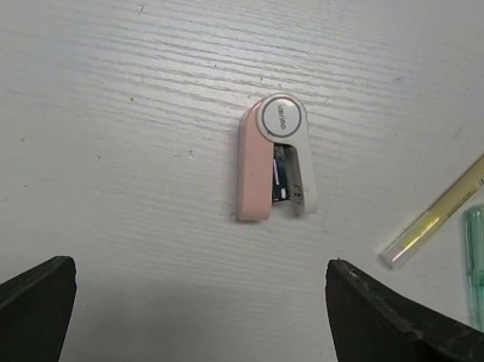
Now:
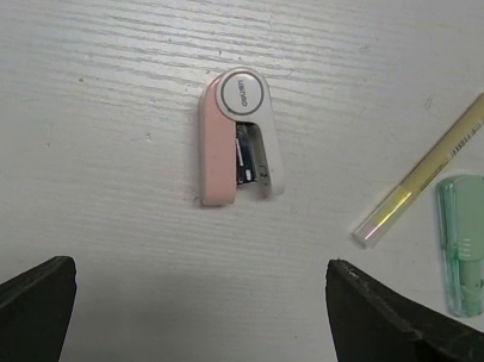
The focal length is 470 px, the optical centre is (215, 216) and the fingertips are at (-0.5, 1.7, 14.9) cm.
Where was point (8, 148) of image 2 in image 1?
[62, 158]
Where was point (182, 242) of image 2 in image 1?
[217, 254]
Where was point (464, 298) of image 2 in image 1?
out of view
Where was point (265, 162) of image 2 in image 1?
[299, 182]
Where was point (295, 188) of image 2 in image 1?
[326, 209]
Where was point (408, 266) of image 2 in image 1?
[434, 289]
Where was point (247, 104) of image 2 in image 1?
[285, 127]
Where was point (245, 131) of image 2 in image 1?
[282, 152]
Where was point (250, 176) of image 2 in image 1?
[285, 195]
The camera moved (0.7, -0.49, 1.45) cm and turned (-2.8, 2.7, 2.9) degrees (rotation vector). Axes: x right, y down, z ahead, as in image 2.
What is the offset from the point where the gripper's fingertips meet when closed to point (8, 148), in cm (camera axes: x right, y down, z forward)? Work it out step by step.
In image 1: (62, 158)
Lens distortion: small
Corrected for the turn = (62, 158) rotated by (2.8, -2.7, -2.9) degrees = (33, 142)
Parallax in x = 33 - 8 = 25 px
Pixels from centre = 33 - 215 = -182 px
Depth = (focal length × move right - pixels from centre × move ahead) / parallax = (470 × 0.7 - (-182) × 1.45) / 25 = (329 - (-263.9)) / 25 = 592.9 / 25 = 23.7 cm
Right of the camera = (x - centre x) × depth / focal length = (8 - 215) × 23.7 / 470 = -10.4 cm
Down from the camera = (y - centre y) × depth / focal length = (148 - 216) × 23.7 / 470 = -3.4 cm
From the fingertips = (right, down, depth) - fingertips = (-10.4, -3.4, 23.7) - (-0.5, 1.7, 14.9) = (-9.9, -5.1, 8.8) cm
Would the fingertips close on that exact spot? no
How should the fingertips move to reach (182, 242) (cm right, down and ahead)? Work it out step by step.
In image 1: (217, 254)
Lens distortion: small
Corrected for the turn = (217, 254) rotated by (2.8, -2.7, -2.9) degrees = (196, 231)
Parallax in x = 196 - 182 = 14 px
Pixels from centre = 196 - 215 = -19 px
Depth = (focal length × move right - pixels from centre × move ahead) / parallax = (470 × 0.7 - (-19) × 1.45) / 14 = (329 - (-27.55)) / 14 = 356.55 / 14 = 25.5 cm
Right of the camera = (x - centre x) × depth / focal length = (182 - 215) × 25.5 / 470 = -1.8 cm
Down from the camera = (y - centre y) × depth / focal length = (242 - 216) × 25.5 / 470 = 1.4 cm
From the fingertips = (right, down, depth) - fingertips = (-1.8, 1.4, 25.5) - (-0.5, 1.7, 14.9) = (-1.3, -0.3, 10.6) cm
Would the fingertips close on that exact spot? no
